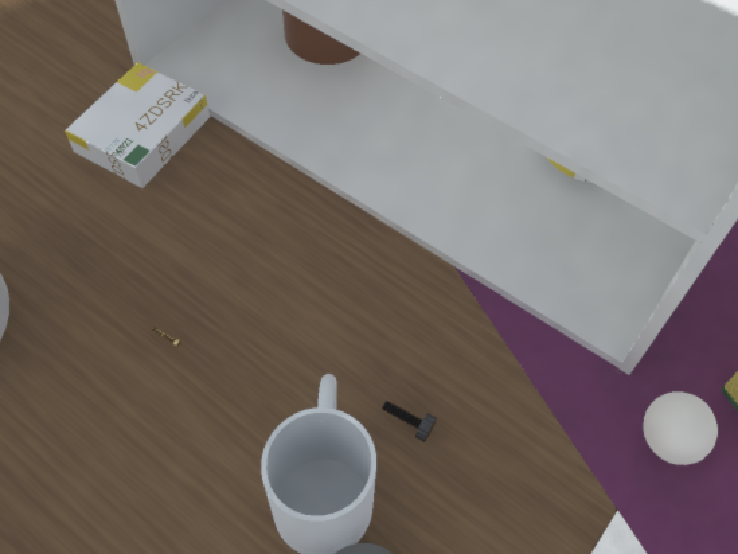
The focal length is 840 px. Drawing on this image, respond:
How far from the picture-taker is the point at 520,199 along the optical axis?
0.70m

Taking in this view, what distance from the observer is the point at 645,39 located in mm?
547

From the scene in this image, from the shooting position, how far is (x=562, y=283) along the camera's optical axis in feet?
2.15

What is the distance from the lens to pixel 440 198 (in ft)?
2.28

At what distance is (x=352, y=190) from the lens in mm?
697

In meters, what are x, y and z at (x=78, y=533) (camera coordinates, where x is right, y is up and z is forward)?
(-0.188, -0.165, 0.566)

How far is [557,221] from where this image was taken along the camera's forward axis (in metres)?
0.69

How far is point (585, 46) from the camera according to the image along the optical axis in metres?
0.54

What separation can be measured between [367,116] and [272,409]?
277 mm

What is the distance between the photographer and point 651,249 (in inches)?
26.51

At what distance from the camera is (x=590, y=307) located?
2.118 ft

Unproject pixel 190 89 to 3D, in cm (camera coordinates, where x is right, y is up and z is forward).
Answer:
(-15.3, 16.1, 72.2)

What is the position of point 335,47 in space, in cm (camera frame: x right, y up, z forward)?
(-3.0, 20.7, 75.0)
